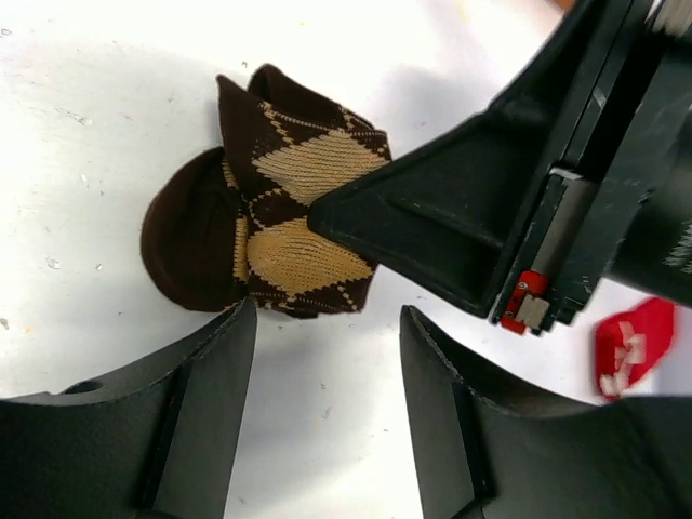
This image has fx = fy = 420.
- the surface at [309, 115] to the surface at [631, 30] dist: 99 mm
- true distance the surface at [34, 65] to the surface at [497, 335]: 319 mm
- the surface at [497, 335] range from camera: 329 mm
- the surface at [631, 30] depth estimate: 108 mm
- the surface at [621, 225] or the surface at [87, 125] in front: The surface at [621, 225]
